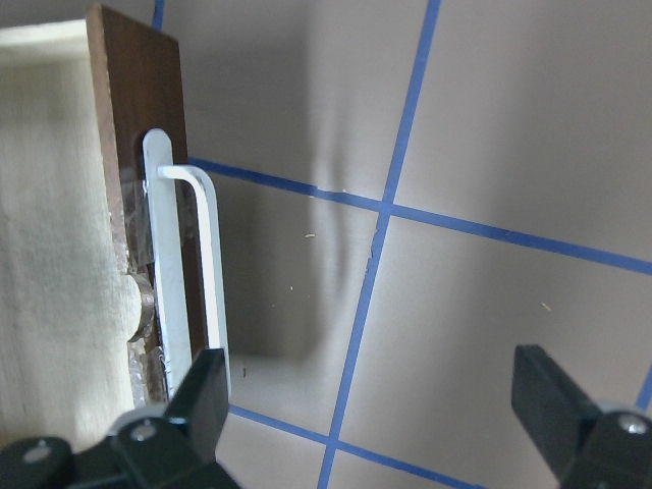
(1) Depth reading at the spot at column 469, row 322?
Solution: 40.2 cm.
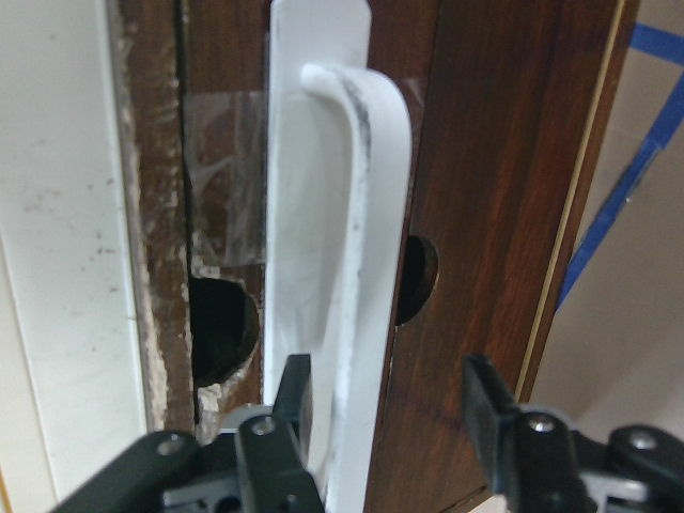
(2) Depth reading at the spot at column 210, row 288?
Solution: 14.7 cm.
